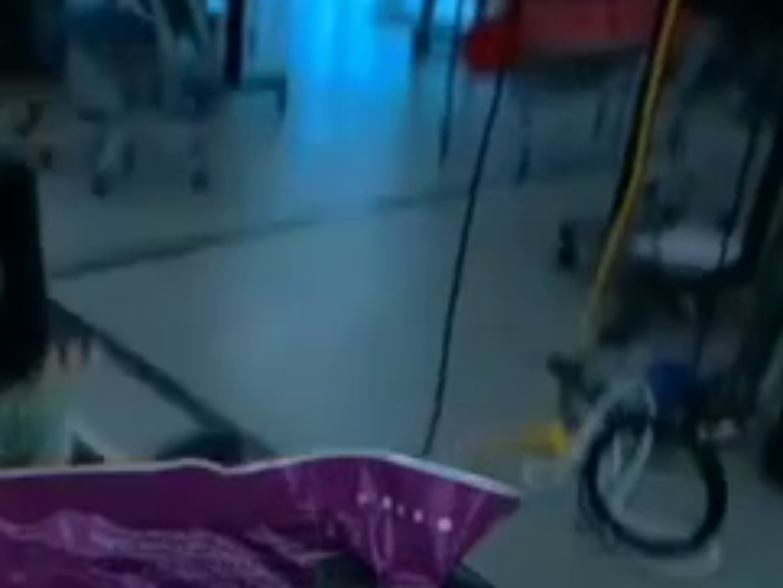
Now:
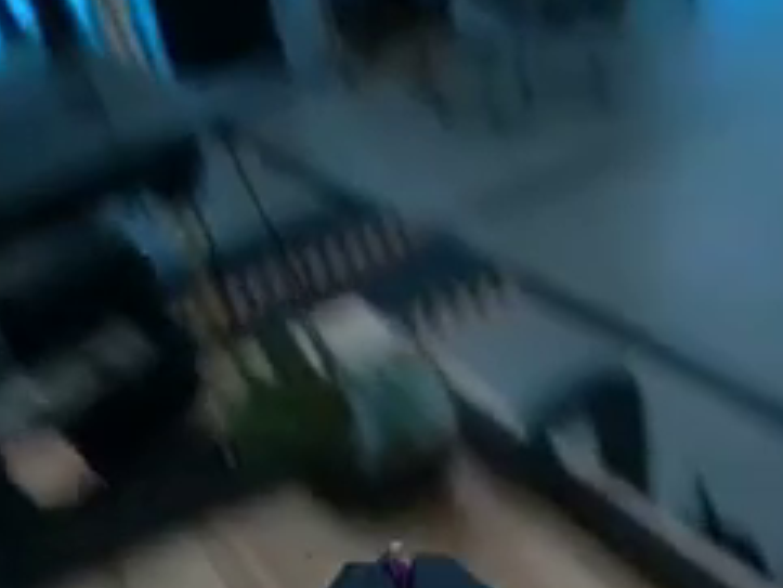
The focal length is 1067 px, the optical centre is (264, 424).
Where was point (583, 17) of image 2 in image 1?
[189, 107]
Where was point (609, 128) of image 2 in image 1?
[201, 214]
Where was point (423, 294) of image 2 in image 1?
hidden
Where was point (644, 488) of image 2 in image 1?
hidden
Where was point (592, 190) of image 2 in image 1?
[181, 268]
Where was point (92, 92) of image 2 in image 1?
out of view
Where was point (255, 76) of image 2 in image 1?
out of view
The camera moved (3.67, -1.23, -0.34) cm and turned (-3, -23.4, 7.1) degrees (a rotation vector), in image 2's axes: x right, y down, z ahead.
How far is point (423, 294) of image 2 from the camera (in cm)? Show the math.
Same point in image 1: hidden, so can't triangulate
Depth: about 284.4 cm
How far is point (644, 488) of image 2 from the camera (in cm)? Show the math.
Same point in image 1: hidden, so can't triangulate
Depth: about 62.7 cm
